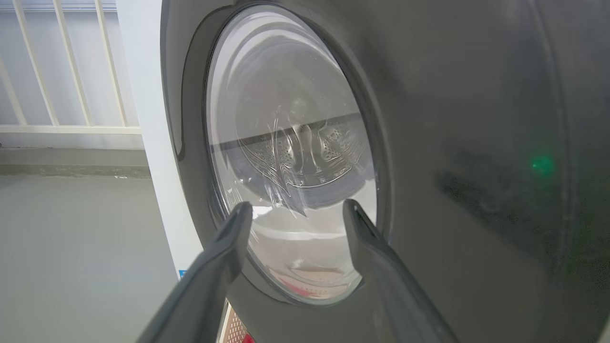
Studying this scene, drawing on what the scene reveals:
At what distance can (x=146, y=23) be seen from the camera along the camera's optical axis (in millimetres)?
317

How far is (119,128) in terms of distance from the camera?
3.919ft

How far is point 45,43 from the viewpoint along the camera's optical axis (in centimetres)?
100.2

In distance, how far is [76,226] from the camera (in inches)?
32.81

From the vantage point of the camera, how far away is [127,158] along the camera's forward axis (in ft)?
4.04

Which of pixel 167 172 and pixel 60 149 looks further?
pixel 60 149

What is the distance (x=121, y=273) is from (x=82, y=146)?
1010 mm

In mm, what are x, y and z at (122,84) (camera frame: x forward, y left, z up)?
(1109, 856, 389)

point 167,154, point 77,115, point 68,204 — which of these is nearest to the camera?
point 167,154

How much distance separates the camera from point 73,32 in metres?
1.00

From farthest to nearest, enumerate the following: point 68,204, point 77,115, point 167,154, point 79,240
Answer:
point 77,115 → point 68,204 → point 79,240 → point 167,154

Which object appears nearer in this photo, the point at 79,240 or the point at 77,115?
the point at 79,240

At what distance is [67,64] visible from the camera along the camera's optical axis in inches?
41.36

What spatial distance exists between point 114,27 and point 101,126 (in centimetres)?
50.1

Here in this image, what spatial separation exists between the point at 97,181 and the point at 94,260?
59.1 centimetres

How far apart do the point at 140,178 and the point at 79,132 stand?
16.58 inches

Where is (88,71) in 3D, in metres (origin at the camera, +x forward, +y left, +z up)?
(1.076, 1.001, 0.444)

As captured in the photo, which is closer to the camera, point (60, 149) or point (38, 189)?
point (38, 189)

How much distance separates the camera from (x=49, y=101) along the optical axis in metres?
1.11

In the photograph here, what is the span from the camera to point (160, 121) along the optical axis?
14.95 inches

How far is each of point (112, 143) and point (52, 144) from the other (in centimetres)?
33.1

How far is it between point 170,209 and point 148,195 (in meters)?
0.72

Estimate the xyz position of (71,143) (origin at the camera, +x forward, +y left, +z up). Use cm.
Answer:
(126.0, 126.8, 12.2)
